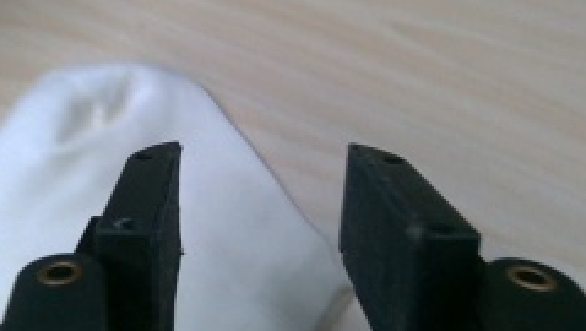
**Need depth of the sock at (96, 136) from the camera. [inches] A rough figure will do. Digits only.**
6

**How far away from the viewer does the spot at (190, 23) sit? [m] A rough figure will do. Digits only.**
0.18

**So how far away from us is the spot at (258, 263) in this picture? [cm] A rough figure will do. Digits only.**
15

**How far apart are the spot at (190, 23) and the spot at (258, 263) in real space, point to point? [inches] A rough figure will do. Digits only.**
3

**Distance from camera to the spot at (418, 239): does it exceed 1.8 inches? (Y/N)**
Y

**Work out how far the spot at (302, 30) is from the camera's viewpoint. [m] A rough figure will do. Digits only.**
0.18

